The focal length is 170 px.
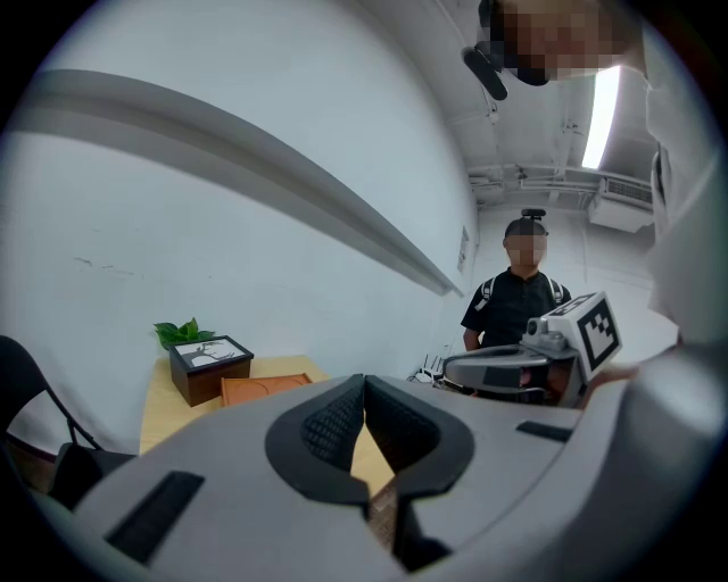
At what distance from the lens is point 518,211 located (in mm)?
2280

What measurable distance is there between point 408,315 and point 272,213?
1296 millimetres

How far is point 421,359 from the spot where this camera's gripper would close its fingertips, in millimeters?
2171

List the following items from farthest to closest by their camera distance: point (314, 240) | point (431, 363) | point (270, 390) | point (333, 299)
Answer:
point (431, 363) > point (333, 299) > point (314, 240) > point (270, 390)

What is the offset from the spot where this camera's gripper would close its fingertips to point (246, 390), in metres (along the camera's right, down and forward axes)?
(-0.304, 0.196, 0.233)

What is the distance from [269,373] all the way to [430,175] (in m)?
1.58

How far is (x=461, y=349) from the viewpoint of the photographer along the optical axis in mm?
2430

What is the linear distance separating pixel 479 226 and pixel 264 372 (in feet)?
11.96

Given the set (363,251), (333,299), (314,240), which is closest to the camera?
(314,240)

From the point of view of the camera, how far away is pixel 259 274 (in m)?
0.59

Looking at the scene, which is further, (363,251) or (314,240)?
(363,251)

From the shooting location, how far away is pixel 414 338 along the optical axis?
169.1 cm

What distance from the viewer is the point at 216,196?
16.47 inches

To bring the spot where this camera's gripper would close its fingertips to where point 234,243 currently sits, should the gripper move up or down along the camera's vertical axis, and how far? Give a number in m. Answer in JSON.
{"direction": "up", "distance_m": 0.217}

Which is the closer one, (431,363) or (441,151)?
(441,151)

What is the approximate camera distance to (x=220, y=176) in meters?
0.41

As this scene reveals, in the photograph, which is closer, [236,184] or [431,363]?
[236,184]

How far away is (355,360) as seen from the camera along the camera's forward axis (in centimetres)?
108.4

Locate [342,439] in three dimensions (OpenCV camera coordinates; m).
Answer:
(-0.012, 0.079, 0.074)

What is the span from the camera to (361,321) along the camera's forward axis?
1.05 m

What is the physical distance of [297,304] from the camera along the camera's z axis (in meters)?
0.72

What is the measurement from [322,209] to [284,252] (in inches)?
10.29

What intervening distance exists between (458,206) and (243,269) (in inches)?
85.56

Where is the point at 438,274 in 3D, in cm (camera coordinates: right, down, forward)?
(74.7, -16.8, 166.1)

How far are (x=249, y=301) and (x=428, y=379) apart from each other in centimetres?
185.6

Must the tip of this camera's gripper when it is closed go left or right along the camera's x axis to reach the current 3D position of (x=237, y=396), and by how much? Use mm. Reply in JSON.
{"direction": "left", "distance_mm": 308}

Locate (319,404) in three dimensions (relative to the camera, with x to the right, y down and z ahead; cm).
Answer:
(-2.1, 5.2, 6.9)
